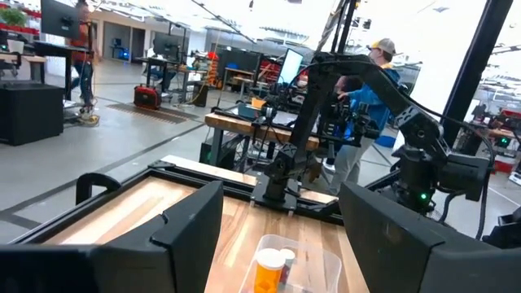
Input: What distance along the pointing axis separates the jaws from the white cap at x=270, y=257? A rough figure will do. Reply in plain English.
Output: The axial distance from the jaws to the white cap at x=270, y=257 is 24 cm.
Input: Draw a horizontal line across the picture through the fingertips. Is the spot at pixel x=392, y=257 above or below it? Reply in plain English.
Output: The spot at pixel x=392, y=257 appears below the fingertips in the picture.
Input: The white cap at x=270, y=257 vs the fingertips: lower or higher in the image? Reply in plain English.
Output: In the image, the white cap at x=270, y=257 appears lower than the fingertips.
